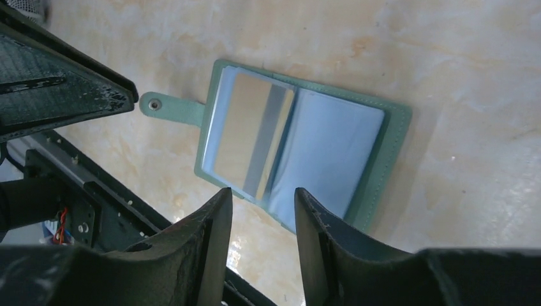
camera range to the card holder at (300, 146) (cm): 19.4
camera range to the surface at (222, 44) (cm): 22.7
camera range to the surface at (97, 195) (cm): 35.1
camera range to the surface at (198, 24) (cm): 23.7
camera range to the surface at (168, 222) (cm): 28.9
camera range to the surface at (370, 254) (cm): 6.5
